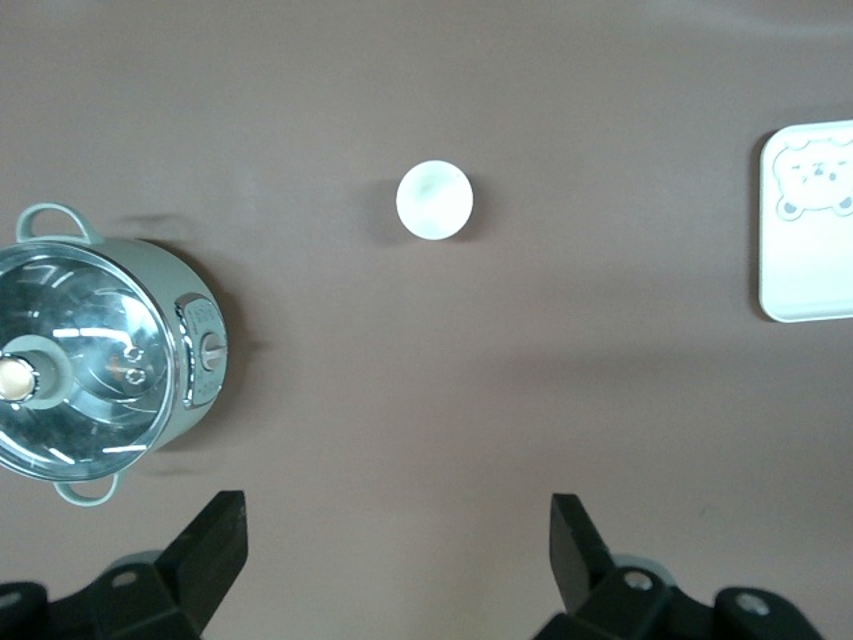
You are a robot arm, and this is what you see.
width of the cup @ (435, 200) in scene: 81 millimeters
